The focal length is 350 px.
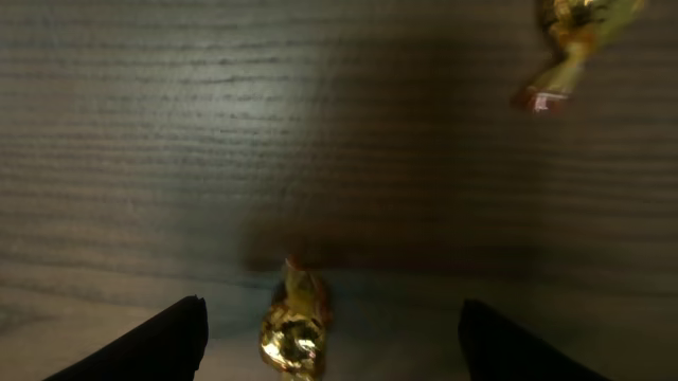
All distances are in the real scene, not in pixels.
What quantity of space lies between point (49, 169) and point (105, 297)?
0.047 m

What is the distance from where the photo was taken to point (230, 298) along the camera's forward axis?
12.2cm

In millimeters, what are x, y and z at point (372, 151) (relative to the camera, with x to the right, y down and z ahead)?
(11, -13, 110)

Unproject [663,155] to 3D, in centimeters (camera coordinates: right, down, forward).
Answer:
(10.3, -1.2, 10.9)

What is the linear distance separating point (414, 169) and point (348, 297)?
0.163 feet

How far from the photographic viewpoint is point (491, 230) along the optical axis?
115 millimetres

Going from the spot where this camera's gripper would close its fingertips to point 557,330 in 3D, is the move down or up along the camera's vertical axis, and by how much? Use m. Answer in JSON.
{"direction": "down", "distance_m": 0.019}

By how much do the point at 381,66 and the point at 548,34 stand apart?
5.0 cm

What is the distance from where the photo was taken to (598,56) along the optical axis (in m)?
0.103

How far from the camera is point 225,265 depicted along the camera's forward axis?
119 millimetres

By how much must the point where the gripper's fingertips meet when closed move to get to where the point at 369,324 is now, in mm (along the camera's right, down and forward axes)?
(11, 16, 24)

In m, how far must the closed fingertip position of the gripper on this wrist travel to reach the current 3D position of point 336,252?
0.021

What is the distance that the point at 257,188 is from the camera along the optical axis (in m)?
0.113

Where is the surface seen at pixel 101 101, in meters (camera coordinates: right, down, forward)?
(-0.074, -0.029, 0.108)

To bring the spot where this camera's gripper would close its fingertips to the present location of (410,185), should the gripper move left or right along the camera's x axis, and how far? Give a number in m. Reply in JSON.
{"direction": "right", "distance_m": 0.023}

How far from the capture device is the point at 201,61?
10.5 cm

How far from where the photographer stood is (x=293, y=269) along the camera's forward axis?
116 millimetres

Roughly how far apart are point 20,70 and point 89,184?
0.039 m

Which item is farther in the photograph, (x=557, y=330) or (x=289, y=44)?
(x=557, y=330)

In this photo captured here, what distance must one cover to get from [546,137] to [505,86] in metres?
0.021

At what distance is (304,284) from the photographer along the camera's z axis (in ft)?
0.377

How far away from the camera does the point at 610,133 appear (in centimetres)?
10.8
